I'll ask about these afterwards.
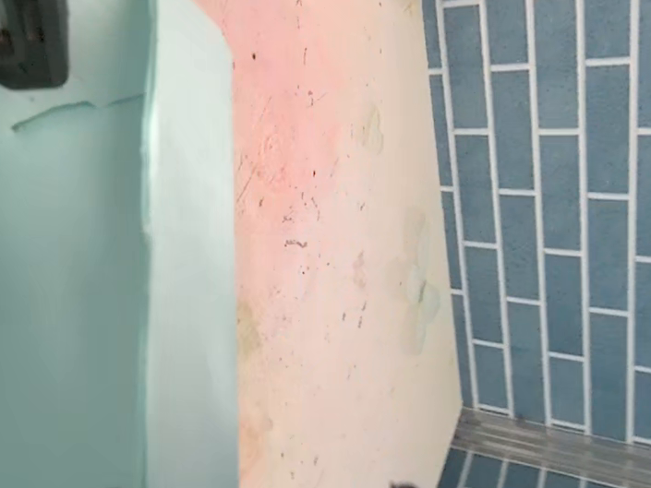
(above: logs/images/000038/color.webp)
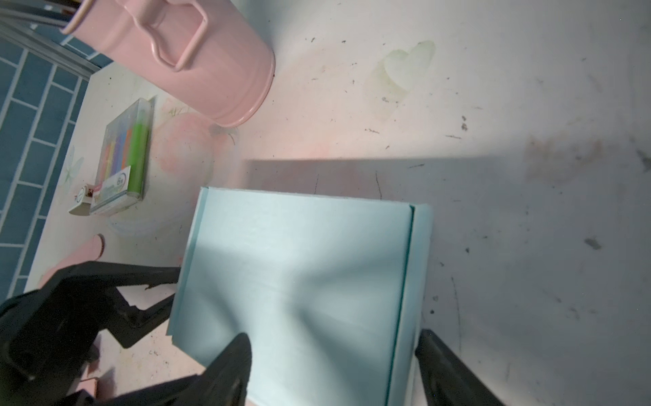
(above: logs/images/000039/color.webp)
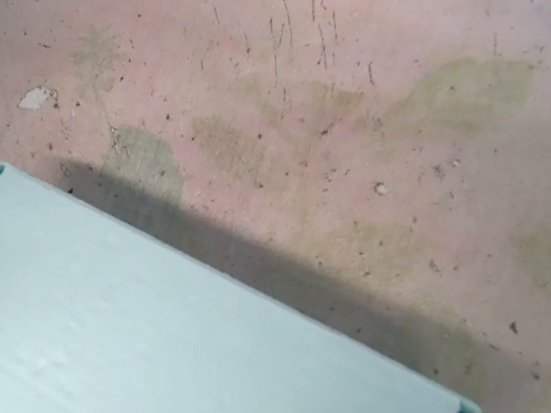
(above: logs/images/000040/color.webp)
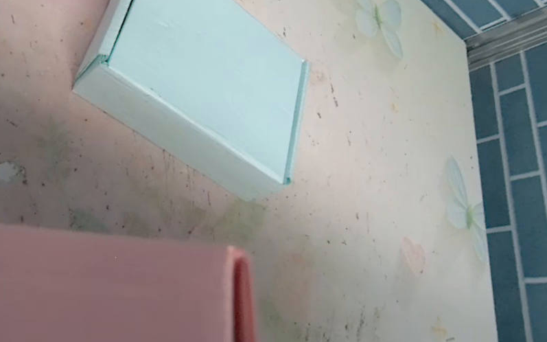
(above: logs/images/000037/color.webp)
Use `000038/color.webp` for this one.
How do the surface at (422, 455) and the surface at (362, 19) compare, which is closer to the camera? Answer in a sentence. The surface at (362, 19) is the nearer one.
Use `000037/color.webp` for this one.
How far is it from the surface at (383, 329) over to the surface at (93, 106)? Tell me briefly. About 12.1 inches apart.
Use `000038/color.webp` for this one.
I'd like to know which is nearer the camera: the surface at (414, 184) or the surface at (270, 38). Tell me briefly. The surface at (270, 38), I think.
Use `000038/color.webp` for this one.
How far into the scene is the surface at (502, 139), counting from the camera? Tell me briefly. Roughly 26.1 inches from the viewpoint.
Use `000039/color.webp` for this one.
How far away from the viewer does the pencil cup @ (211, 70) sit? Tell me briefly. Estimated at 7.1 inches.
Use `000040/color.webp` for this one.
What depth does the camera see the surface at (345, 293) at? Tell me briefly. Close to 6.7 inches.
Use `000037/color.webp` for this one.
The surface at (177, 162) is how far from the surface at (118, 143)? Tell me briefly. Roughly 1.8 inches.
